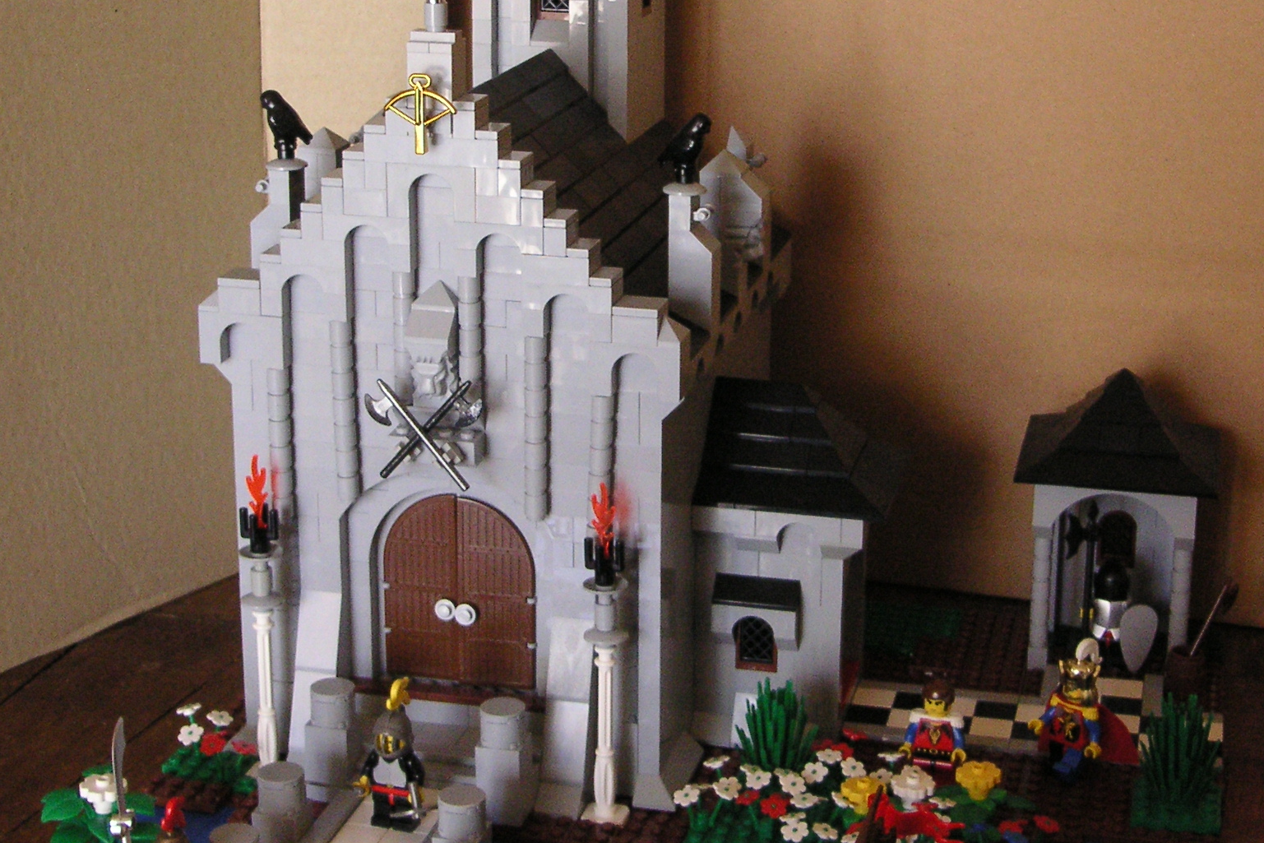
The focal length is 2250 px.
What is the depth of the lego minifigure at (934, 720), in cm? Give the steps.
Edges: (938, 677), (938, 776)
Actual span ~ 3.6 cm
Span in the image = 776 - 677 = 99 px
Depth = focal length * actual span / span in the image = 2250 * 3.6 / 99 = 81.8 cm
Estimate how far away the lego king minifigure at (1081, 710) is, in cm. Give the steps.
Edges: (1085, 637), (1133, 765)
Actual span ~ 5.0 cm
Span in the image = sqrt((1133 - 1085)**2 + (765 - 637)**2) = 137 px
Depth = focal length * actual span / span in the image = 2250 * 5.0 / 137 = 82.1 cm
